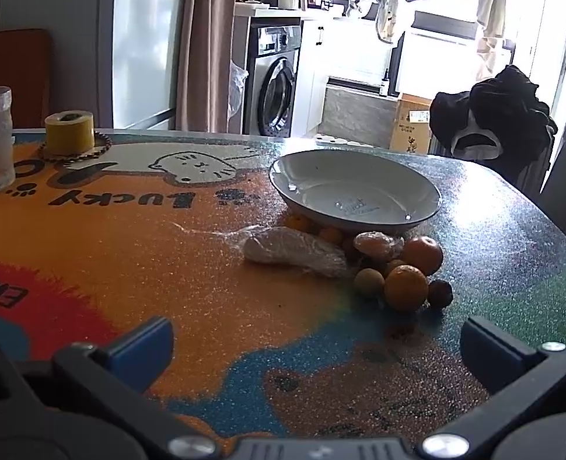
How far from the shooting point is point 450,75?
8.756 feet

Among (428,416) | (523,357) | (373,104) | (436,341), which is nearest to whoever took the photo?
(523,357)

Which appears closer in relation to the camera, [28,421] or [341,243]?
[28,421]

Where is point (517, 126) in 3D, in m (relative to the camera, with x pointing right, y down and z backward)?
(0.757, -0.335, -1.234)

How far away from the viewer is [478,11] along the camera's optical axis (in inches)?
73.66

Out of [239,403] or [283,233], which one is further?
[283,233]

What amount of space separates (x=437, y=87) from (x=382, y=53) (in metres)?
0.45

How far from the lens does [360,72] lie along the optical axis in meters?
2.93

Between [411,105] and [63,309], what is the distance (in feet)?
8.42

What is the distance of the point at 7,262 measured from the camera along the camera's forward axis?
0.36 m

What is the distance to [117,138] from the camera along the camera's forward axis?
66.6cm

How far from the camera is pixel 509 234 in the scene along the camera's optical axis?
1.654 feet

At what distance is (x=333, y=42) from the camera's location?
9.199ft

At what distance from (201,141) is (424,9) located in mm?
2501

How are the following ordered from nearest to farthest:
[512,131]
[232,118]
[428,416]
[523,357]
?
[523,357] → [428,416] → [512,131] → [232,118]

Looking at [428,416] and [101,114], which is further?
[101,114]

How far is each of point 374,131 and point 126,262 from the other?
278.5 centimetres

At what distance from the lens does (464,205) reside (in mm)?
564

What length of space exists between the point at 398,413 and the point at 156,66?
1224 millimetres

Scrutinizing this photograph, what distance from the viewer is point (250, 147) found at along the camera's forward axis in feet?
2.22

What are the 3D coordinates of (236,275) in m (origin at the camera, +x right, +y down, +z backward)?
(-0.043, 0.041, -0.389)

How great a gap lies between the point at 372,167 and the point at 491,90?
100.4 cm

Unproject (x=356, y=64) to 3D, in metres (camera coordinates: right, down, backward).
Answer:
(0.515, -1.181, -2.909)
